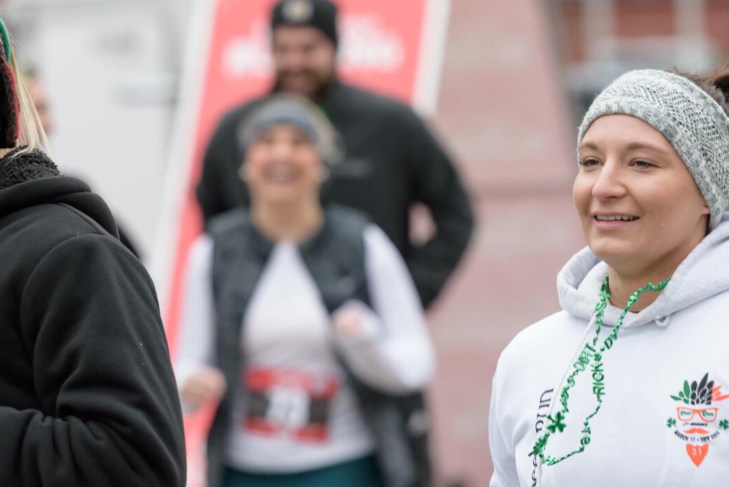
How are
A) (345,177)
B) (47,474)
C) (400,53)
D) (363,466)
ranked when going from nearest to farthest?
(47,474)
(363,466)
(345,177)
(400,53)

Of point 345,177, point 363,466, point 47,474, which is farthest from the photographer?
point 345,177

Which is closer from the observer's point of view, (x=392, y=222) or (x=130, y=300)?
(x=130, y=300)

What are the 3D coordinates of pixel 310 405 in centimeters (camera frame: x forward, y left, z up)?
(1032, 18, -53)

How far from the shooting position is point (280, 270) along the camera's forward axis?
1069cm

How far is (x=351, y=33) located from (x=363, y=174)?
2.67m

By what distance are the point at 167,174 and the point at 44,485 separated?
11.8 meters

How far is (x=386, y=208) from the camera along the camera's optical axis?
40.6 feet

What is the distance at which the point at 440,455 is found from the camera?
53.3 ft

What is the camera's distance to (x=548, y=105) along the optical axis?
15447 millimetres

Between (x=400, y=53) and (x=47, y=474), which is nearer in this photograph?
(x=47, y=474)

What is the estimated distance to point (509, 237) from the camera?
15870 mm

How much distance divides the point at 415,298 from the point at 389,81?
147 inches

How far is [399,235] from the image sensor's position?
12.5m

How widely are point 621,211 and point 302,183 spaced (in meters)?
5.75

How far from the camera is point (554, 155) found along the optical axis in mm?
15503

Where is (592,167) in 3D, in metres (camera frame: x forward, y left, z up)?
(5.39, -0.39, 0.13)

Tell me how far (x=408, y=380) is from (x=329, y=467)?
392 millimetres

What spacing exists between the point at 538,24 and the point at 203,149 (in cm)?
206

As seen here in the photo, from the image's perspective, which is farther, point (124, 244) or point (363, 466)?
point (363, 466)

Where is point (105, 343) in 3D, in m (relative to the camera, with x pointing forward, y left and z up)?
(4.76, 0.39, -0.15)

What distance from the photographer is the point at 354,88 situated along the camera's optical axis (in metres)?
12.6

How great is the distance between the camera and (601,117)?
17.6ft
